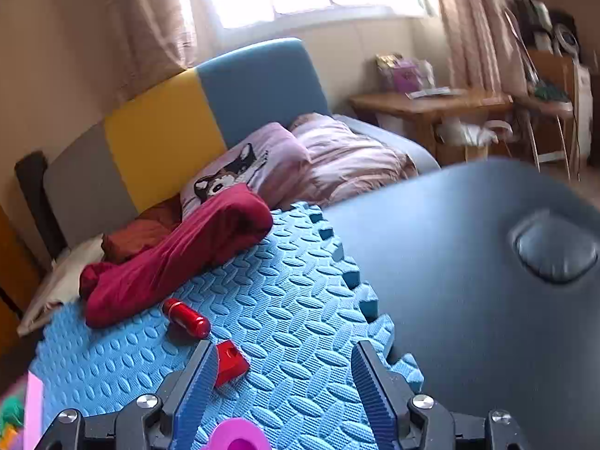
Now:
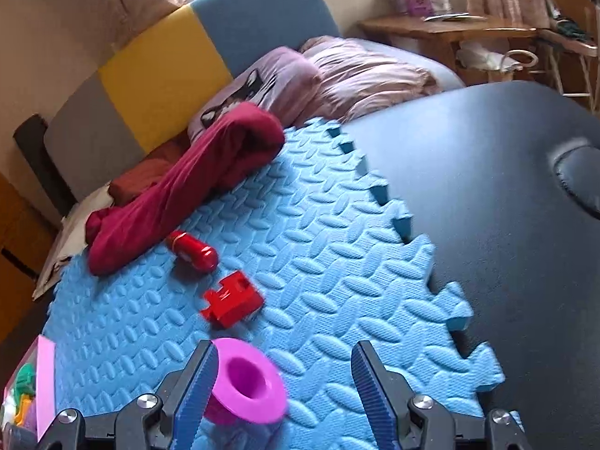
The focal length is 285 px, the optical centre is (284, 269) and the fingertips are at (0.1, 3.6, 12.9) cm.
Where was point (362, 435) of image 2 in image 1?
out of view
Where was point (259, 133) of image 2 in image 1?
[251, 217]
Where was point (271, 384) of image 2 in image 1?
[254, 434]
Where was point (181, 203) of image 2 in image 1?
[177, 272]
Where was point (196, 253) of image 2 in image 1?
[190, 321]
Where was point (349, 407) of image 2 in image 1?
out of view
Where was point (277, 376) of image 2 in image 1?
[259, 428]
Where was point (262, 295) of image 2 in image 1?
[247, 362]
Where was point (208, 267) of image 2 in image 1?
[201, 335]
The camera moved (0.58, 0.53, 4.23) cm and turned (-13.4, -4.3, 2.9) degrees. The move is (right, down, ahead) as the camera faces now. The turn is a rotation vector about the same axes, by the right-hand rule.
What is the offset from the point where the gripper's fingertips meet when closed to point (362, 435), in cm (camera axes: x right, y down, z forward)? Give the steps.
In image 1: out of view, so can't triangulate
Depth: about 13.5 cm
Right of the camera: about 4.4 cm
Down from the camera: about 9.3 cm
From the fingertips = (right, down, depth) - fingertips = (4.4, 9.3, 13.5) - (0.1, 3.6, 12.9) = (4.3, 5.7, 0.6) cm
Would closing now pinch that exact spot? no
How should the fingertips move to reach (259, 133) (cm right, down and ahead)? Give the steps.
In image 1: (251, 217)
Lens distortion: too large to triangulate
Depth: about 27.2 cm
Right of the camera: about -2.6 cm
Down from the camera: about -14.2 cm
From the fingertips = (right, down, depth) - fingertips = (-2.6, -14.2, 27.2) - (0.1, 3.6, 12.9) = (-2.7, -17.8, 14.3) cm
Would closing now pinch that exact spot? no
